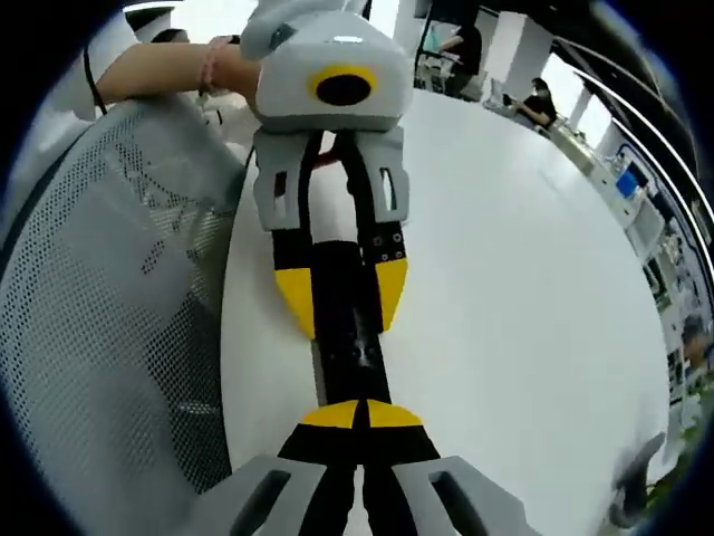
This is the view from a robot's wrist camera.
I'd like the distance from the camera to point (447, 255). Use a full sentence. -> As far as I can tell, point (447, 255) is 0.20 meters from the camera.
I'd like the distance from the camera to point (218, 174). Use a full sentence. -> As far as I can tell, point (218, 174) is 0.21 meters from the camera.
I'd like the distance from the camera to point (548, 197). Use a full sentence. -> As far as I can tell, point (548, 197) is 0.32 meters from the camera.
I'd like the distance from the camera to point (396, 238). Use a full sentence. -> As far as I can tell, point (396, 238) is 0.13 meters from the camera.
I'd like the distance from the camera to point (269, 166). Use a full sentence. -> As far as I can tell, point (269, 166) is 0.11 meters from the camera.
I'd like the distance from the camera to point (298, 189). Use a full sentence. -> As far as I can tell, point (298, 189) is 0.12 meters from the camera.
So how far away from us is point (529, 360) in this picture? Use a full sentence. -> Relative to the camera, point (529, 360) sits at a depth of 0.16 meters.
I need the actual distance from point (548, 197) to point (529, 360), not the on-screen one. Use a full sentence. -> The segment joining point (548, 197) and point (529, 360) has a length of 0.35 meters.
